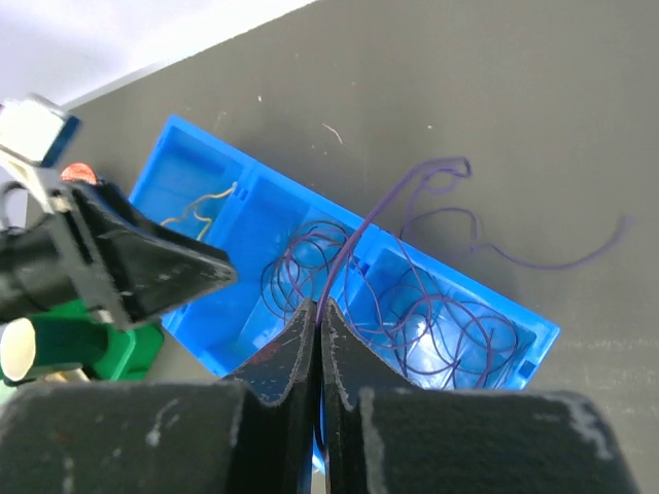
Is point (114, 31) farther from the camera than point (3, 373), or is it the other way around? Format: JSON
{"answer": "point (114, 31)"}
Point (194, 218) — depth, in cm? Format: JSON
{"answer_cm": 55.6}
Quick one: depth of point (341, 296), in cm? Format: JSON
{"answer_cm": 34.5}
Distance from camera to point (276, 110): does it exceed 100 centimeters? Format: JSON
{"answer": false}
Q: distance between point (230, 187) and point (276, 110), in cm? Format: JSON
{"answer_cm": 12.3}
What depth does the camera see point (230, 187) at, in cm? Format: JSON
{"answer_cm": 55.2}
Quick one: depth of point (165, 375), in cm? Format: JSON
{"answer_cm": 56.5}
dist point (3, 373) to point (114, 31), in cm? Format: JSON
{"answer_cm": 53.1}
